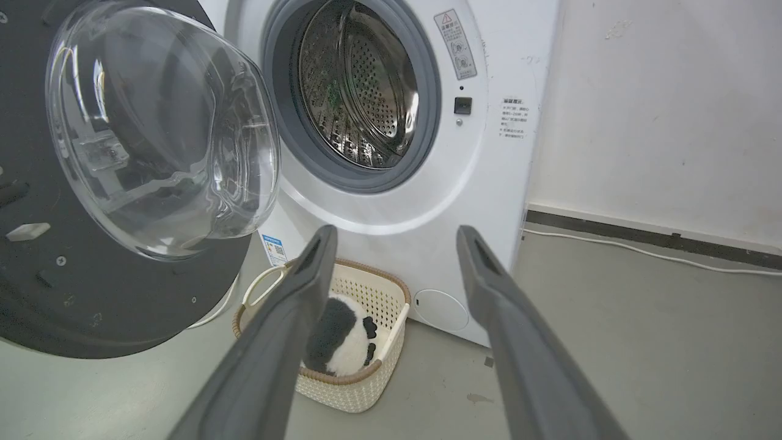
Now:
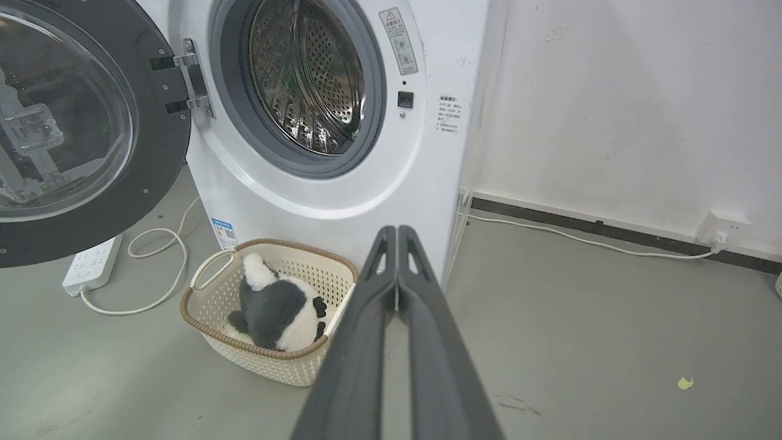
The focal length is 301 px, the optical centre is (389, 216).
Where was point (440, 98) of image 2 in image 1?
[503, 101]
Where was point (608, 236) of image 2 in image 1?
[687, 251]
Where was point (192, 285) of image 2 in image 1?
[244, 301]
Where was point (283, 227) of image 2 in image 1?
hidden
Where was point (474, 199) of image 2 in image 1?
[529, 211]
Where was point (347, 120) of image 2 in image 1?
[392, 133]
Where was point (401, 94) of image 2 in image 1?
[458, 100]
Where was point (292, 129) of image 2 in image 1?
[338, 145]
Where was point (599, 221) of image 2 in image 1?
[675, 234]
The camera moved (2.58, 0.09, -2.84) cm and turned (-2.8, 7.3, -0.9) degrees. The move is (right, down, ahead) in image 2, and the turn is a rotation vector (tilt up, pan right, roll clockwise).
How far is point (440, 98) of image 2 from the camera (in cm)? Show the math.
In image 1: (503, 101)
Lens distortion: small
With the camera's turn undone = (503, 101) rotated by (2.8, -7.3, 0.9) degrees = (465, 90)
Parallax in x = 465 - 440 = 25 px
Pixels from centre = 465 - 389 = 76 px
Depth = (focal length * move right - pixels from centre * move ahead) / parallax = (301 * 2.58 - 76 * (-2.84)) / 25 = (776.58 - (-215.84)) / 25 = 992.42 / 25 = 39.7 cm
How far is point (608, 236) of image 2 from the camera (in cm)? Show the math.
In image 1: (687, 251)
Lens distortion: too large to triangulate
Depth ~ 93.1 cm
